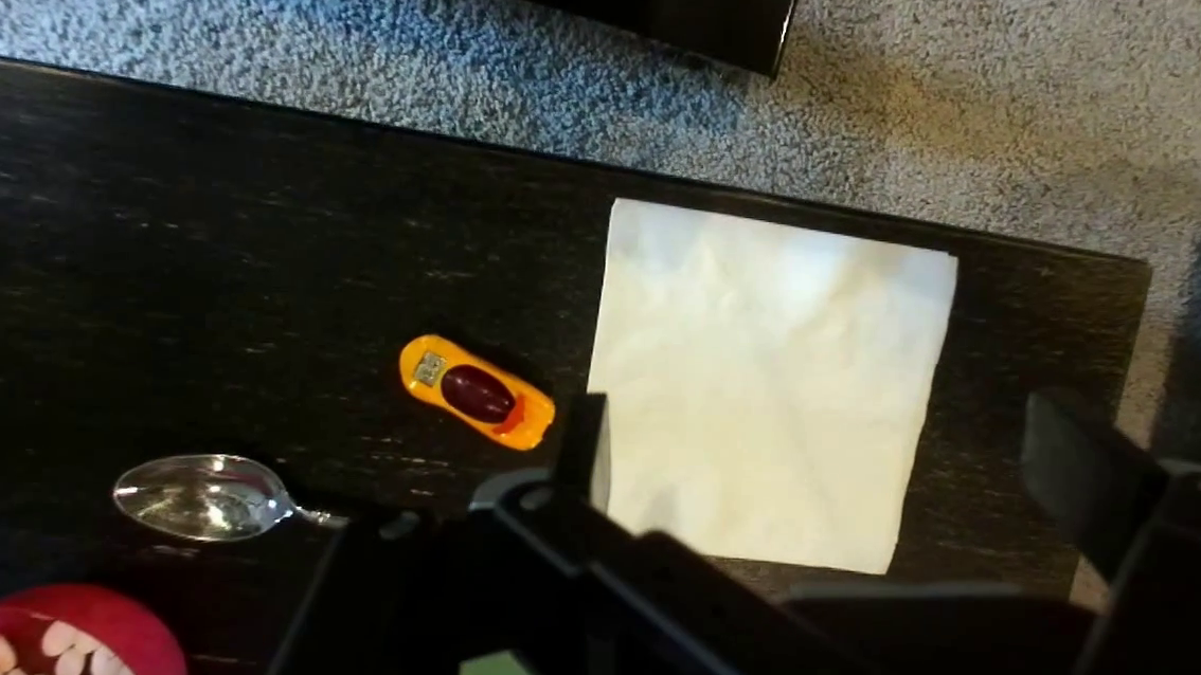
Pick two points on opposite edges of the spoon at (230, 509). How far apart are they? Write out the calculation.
Physical size: about 4.1 cm
Edges: (230, 455), (230, 542)
Size in the image = 542 - 455 = 87 px
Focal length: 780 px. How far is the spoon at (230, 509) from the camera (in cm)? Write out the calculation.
Depth = focal length * physical size / size in the image = 780 * 4.1 / 87 = 36.8 cm
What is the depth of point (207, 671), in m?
0.381
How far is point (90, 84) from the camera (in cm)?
33.6
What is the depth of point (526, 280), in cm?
36.0
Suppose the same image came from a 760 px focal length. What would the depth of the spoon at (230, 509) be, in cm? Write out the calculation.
Depth = focal length * physical size / size in the image = 760 * 4.1 / 87 = 35.8 cm
